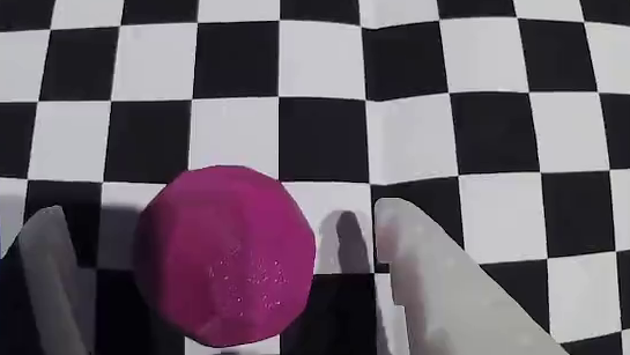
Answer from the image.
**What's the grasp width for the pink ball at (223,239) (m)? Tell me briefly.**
To grasp the pink ball at (223,239), the gripper must open about 0.032 m.

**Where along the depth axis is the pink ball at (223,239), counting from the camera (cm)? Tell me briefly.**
Measured from the camera, the pink ball at (223,239) is 9.9 cm away.

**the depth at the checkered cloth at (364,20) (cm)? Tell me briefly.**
Looking through the camera, the checkered cloth at (364,20) is about 15.7 cm away.

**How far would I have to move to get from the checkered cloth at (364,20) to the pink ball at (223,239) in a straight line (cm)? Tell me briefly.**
distance from the checkered cloth at (364,20) to the pink ball at (223,239) is roughly 7.6 cm

